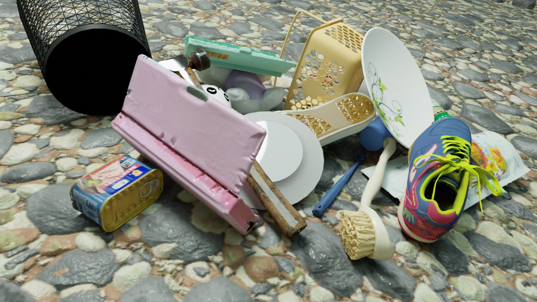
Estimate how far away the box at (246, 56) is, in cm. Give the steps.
Edges: (184, 46), (290, 68)
Real size across the line of sight ≈ 19.4 cm
Apparent size = √((290 - 184)² + (68 - 46)²) = 108 px
Focal length ≈ 380 px
Depth = focal length · real size / apparent size = 380 · 19.4 / 108 = 68.3 cm
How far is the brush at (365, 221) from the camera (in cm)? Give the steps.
Edges: (386, 137), (385, 260)
Real size across the line of sight ≈ 18.0 cm
Apparent size = √((386 - 385)² + (260 - 137)²) = 123 px
Depth = focal length · real size / apparent size = 380 · 18.0 / 123 = 55.6 cm
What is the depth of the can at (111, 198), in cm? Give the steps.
Edges: (89, 218), (158, 169)
Real size across the line of sight ≈ 10.8 cm
Apparent size = √((158 - 89)² + (218 - 169)²) = 85 px
Depth = focal length · real size / apparent size = 380 · 10.8 / 85 = 48.3 cm
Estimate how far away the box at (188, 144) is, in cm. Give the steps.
Edges: (121, 109), (259, 218)
Real size across the line of sight ≈ 22.3 cm
Apparent size = √((259 - 121)² + (218 - 109)²) = 176 px
Depth = focal length · real size / apparent size = 380 · 22.3 / 176 = 48.1 cm
